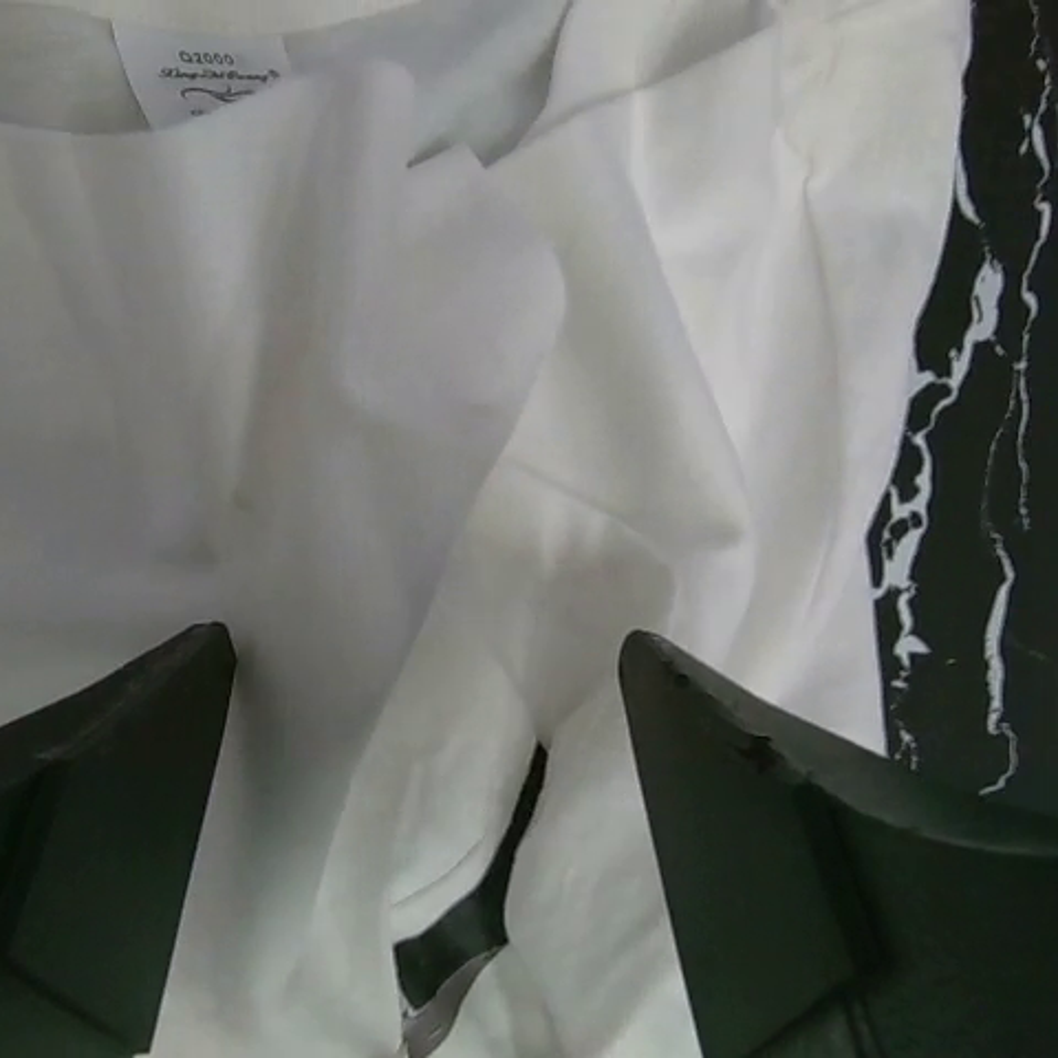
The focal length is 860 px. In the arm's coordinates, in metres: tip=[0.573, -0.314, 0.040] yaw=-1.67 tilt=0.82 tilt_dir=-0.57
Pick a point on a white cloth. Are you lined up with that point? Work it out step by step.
White cloth: pixel (455, 419)
Spot straight below the gripper: (424, 648)
Gap right in the picture ≈ 0.005 m
Gap up in the picture ≈ 0.039 m
Picture right, in the arm's axes = (cos(yaw), sin(yaw)) = (cos(-1.67), sin(-1.67)) = (-0.099, -0.995)
Picture up, in the arm's axes = (-sin(yaw), cos(yaw)) = (0.995, -0.099)
Move = gap right · picture right + gap up · picture up = 0.005 · (-0.099, -0.995) + 0.039 · (0.995, -0.099) = (0.038, -0.009) m
Target = tip + move = (0.573, -0.314) + (0.038, -0.009) = (0.611, -0.323) m
Length of the move = √(0.038² + (-0.009)²) = 0.039 m
Lined up (within 0.02 m)? 0.039 ≥ 0.02, so no
